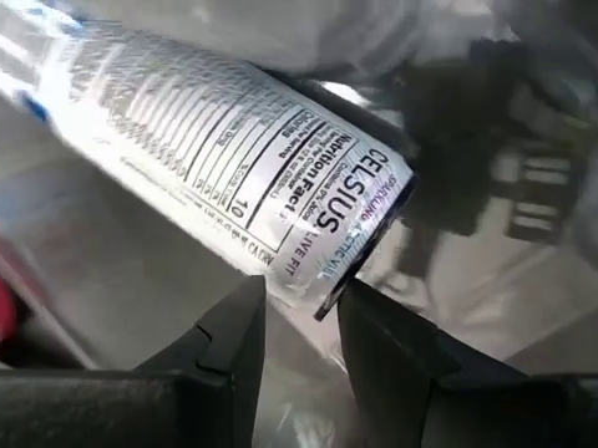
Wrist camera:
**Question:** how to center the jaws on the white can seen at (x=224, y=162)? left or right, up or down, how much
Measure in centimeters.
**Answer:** left 2.1 cm, up 3.6 cm

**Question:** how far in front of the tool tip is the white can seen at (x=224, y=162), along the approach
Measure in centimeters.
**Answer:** about 0.8 cm

